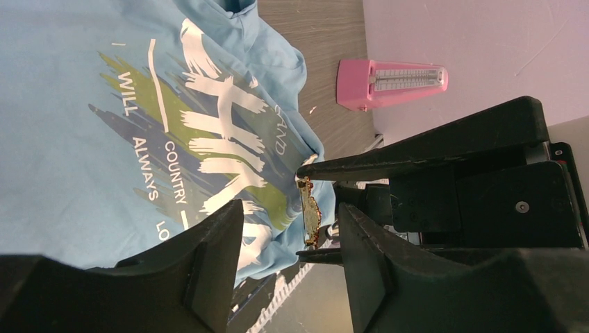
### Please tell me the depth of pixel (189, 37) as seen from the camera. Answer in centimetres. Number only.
31.0

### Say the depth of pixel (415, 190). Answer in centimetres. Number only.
19.6

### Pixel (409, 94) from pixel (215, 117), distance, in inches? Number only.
15.5

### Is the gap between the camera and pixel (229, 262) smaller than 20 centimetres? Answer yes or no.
Yes.

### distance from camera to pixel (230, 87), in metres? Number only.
0.363

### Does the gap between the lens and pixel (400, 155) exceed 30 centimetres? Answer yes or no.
No.

